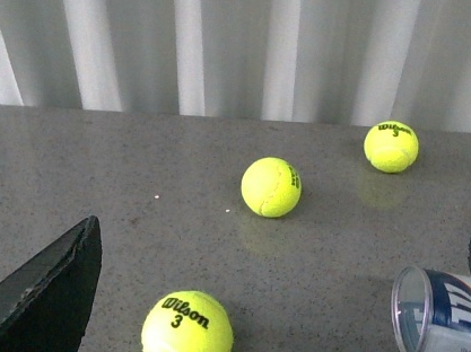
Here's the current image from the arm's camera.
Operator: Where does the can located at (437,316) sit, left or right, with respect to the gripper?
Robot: Right
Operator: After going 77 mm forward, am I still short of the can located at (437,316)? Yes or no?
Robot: Yes
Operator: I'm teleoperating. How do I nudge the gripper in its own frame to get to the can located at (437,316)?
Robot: Right by 137 mm, down by 207 mm, forward by 143 mm
